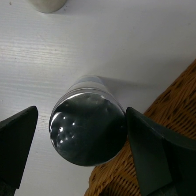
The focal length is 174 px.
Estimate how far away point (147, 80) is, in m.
0.261
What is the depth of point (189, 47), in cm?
25.2
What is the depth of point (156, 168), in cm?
8.4
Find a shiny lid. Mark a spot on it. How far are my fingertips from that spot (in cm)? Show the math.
Where the fingertips would meet: pixel (80, 110), depth: about 14.9 cm
Shiny lid: pixel (88, 129), depth: about 12.0 cm
Ahead = object depth - fingertip depth = 12.0 - 14.9 = -2.9 cm
Right of the fingertips: about 0.6 cm
Down from the fingertips: about 0.9 cm
Distance = sqrt(ahead^2 + right^2 + down^2) = sqrt((-2.9)^2 + 0.6^2 + 0.9^2) = 3.1 cm
